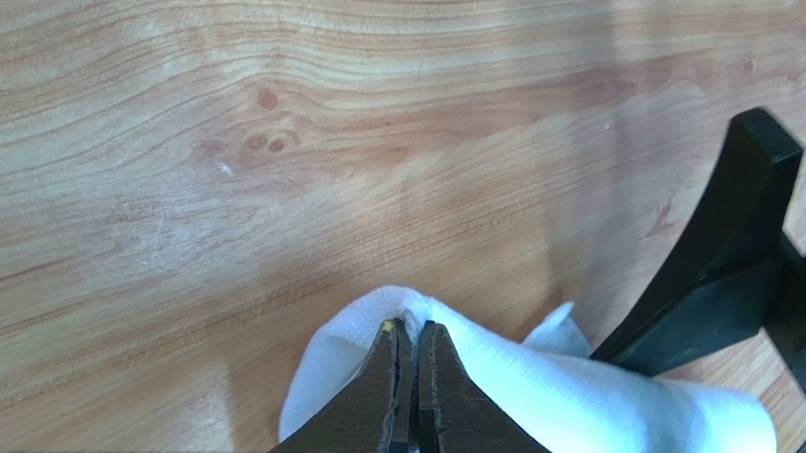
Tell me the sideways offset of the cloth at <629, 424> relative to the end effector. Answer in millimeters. right 68
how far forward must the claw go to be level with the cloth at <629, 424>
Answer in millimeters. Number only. 11
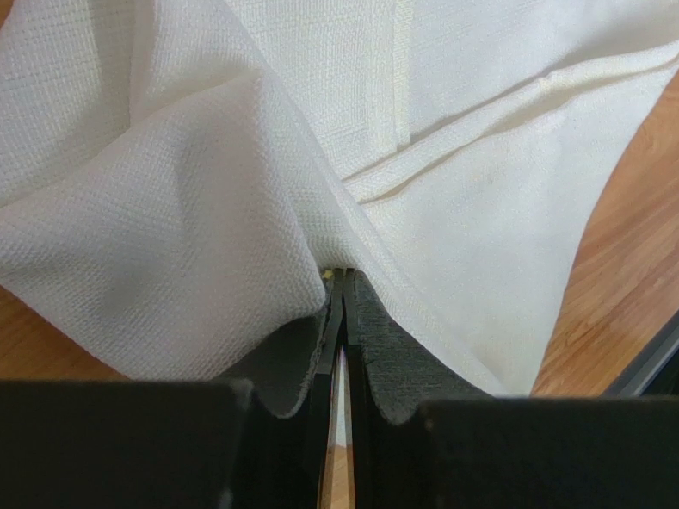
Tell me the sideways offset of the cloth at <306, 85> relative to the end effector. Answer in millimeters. left 8
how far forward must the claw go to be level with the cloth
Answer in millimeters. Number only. 29
